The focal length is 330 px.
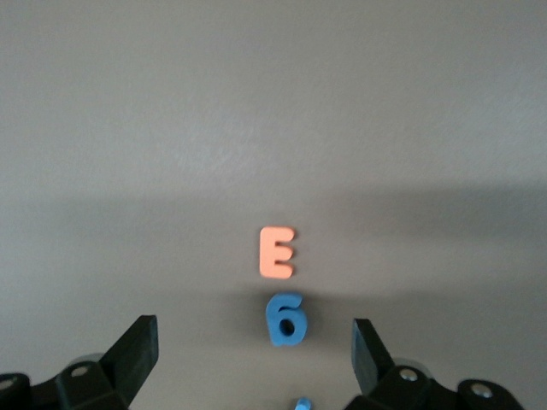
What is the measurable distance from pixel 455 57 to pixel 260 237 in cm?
15.5

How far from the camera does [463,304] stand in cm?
19.5

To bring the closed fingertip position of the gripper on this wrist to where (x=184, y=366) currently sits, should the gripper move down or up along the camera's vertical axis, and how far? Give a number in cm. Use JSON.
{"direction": "down", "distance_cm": 5.0}

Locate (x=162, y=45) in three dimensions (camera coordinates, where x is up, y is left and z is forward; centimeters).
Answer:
(10.7, 7.5, 21.6)

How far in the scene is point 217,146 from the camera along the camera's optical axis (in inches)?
8.49

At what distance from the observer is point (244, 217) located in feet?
0.71

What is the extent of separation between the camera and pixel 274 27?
201 mm

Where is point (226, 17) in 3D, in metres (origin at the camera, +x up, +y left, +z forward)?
(0.120, 0.031, 0.206)

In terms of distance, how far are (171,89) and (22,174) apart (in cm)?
13.6

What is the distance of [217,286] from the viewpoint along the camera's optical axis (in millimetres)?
225

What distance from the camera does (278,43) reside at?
20.2cm

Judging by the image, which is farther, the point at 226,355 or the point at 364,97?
the point at 226,355

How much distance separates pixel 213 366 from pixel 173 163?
0.472 feet

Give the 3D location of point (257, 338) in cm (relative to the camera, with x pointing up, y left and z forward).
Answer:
(-8.8, 1.2, 22.3)

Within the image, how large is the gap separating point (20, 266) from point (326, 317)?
237 mm

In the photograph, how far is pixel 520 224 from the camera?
0.608 feet

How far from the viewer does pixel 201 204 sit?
0.727ft

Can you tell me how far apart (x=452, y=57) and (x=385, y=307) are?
15.0cm

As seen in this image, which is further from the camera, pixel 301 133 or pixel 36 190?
pixel 36 190

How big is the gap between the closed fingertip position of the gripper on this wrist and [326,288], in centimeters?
6.4

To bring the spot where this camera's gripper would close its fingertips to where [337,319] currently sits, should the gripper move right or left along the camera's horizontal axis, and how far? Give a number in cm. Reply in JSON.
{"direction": "right", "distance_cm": 4.9}

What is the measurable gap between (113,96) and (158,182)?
0.220 ft

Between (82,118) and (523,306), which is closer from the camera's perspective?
(523,306)

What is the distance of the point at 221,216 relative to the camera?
219 millimetres

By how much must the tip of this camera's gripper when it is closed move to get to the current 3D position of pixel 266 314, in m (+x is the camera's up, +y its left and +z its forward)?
(-0.008, -0.004, 0.056)
